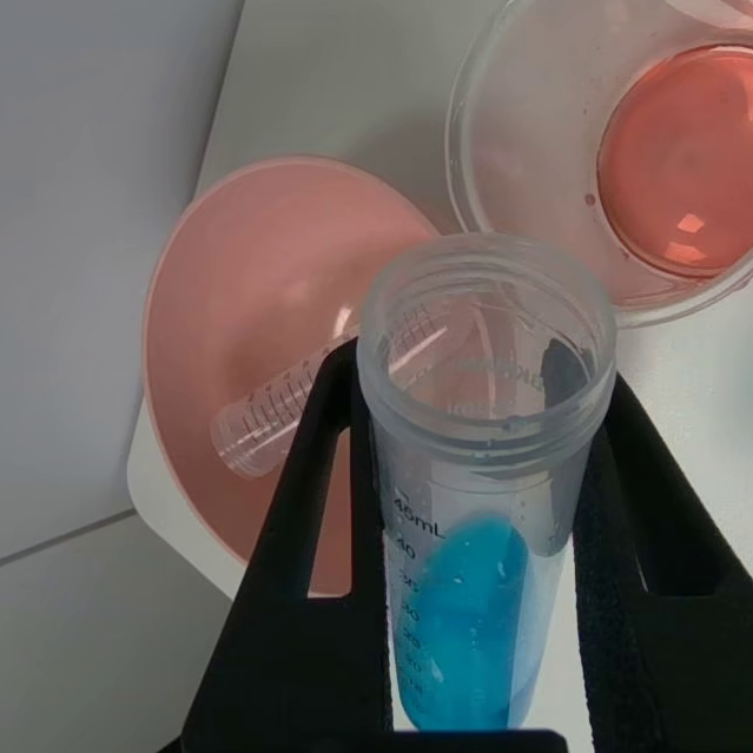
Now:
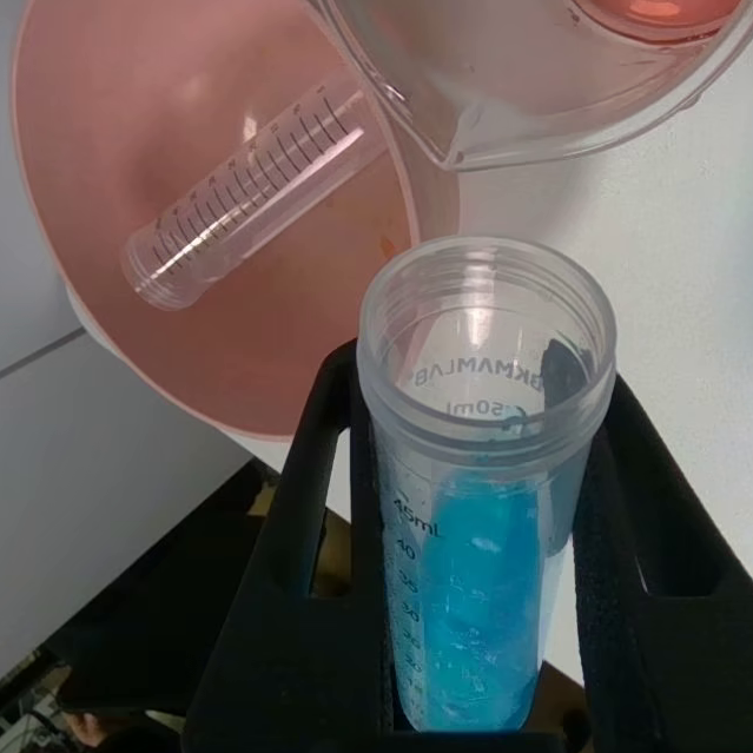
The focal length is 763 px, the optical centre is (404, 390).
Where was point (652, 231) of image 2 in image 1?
[684, 431]
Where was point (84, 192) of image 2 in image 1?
[189, 368]
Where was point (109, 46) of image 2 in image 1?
[237, 253]
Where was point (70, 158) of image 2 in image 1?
[184, 338]
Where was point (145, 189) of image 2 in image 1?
[238, 372]
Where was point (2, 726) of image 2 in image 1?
out of view
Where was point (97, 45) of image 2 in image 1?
[228, 251]
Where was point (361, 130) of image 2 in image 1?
[440, 329]
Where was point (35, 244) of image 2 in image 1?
[114, 423]
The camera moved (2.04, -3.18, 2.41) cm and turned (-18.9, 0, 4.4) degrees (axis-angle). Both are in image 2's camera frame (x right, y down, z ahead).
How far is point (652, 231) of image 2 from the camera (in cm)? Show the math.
Match in image 1: (684, 431)
Lens distortion: small
With the camera's turn undone = (684, 431) rotated by (18.9, 0, -4.4) degrees = (688, 151)
Disparity in y = 151 − 231 = -80 px
Pixels from centre = 151 − 390 = -239 px
Depth = (focal length × move down − pixels from centre × move ahead) ÷ disparity = (763 × (-3.18) − (-239) × 2.41) ÷ (-80) = (-2426.34 − (-575.99)) ÷ (-80) = -1850.35 ÷ (-80) = 23.1 cm
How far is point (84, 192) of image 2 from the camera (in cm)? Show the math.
Match in image 1: (189, 368)
Lens distortion: small
With the camera's turn undone = (189, 368) rotated by (18.9, 0, -4.4) degrees = (164, 123)
Disparity in x = 164 − 84 = 80 px
Pixels from centre = 164 − 404 = -240 px
Depth = (focal length × move right − pixels from centre × move ahead) ÷ disparity = (763 × 2.04 − (-240) × 2.41) ÷ 80 = (1556.52 − (-578.4)) ÷ 80 = 2134.92 ÷ 80 = 26.7 cm
